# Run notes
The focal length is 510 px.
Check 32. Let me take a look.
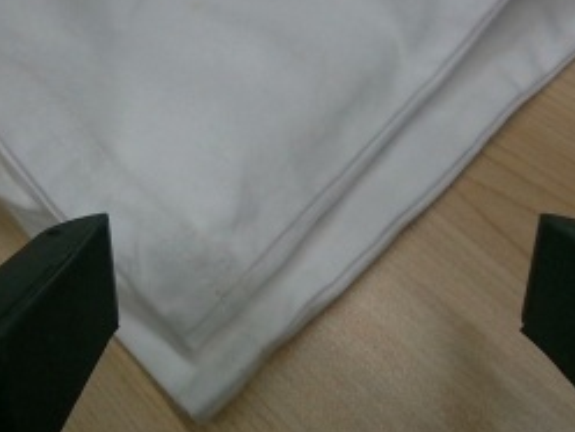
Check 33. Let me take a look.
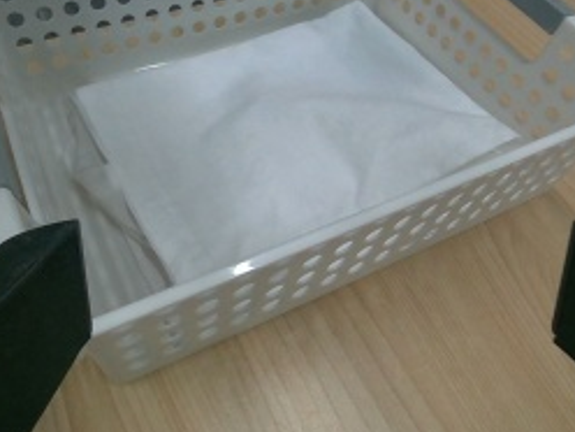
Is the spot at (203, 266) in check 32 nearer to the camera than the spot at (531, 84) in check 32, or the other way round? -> spot at (203, 266) in check 32
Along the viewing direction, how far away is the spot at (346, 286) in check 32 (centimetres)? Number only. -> 12.9
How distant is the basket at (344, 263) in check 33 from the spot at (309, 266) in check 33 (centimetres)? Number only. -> 2.4
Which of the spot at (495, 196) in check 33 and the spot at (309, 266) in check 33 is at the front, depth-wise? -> spot at (309, 266) in check 33
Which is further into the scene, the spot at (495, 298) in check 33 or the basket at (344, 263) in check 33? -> spot at (495, 298) in check 33
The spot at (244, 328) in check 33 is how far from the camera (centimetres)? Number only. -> 23.2
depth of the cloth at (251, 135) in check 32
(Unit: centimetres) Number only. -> 13.5
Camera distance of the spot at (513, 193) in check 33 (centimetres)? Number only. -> 26.9
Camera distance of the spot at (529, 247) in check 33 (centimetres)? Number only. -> 28.2
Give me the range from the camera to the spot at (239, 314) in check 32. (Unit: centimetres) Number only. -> 12.2
